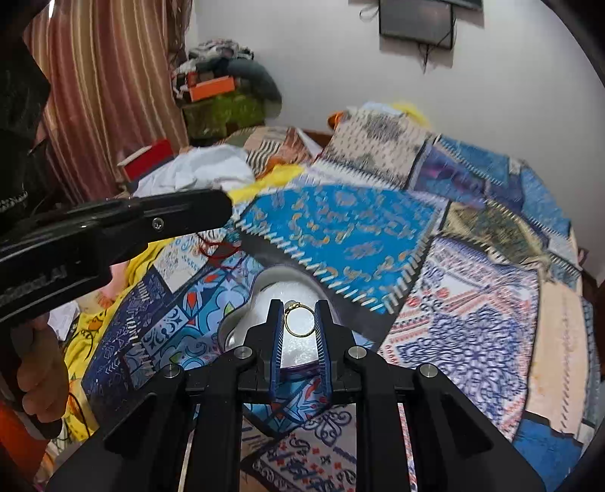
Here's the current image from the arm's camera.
sensor-to-point (x=469, y=183) distance (meters) = 0.454
camera-to-point (x=381, y=317) distance (meters) = 0.206
foreground pick, point (x=215, y=154) vs point (x=328, y=87) = point (x=215, y=154)
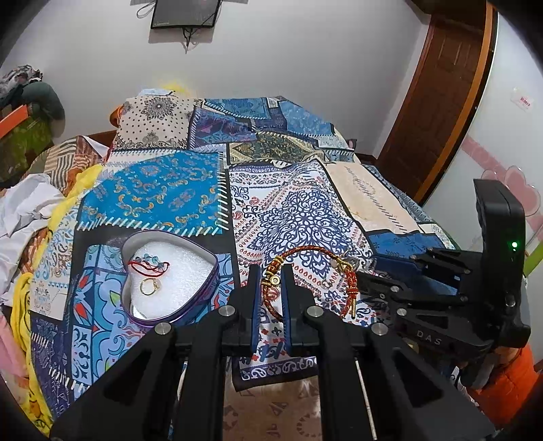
sensor-to-heart-shaped tin seen at (x=200, y=295) distance (meters) = 0.162
camera-to-point (x=392, y=306) distance (meters) = 0.121
foreground pick, point (x=180, y=216) vs point (x=434, y=213) = point (x=180, y=216)
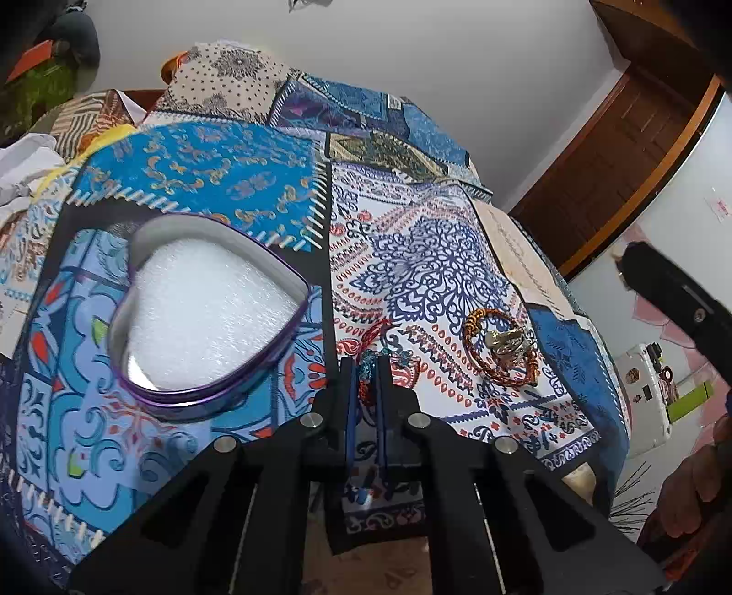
sensor-to-open heart-shaped purple tin seen at (x=201, y=402) distance (meters) = 0.089
camera-to-patterned bedspread seen at (x=426, y=274) distance (meters) = 0.178
foreground pick, point (x=298, y=364) vs point (x=517, y=239) = point (x=298, y=364)
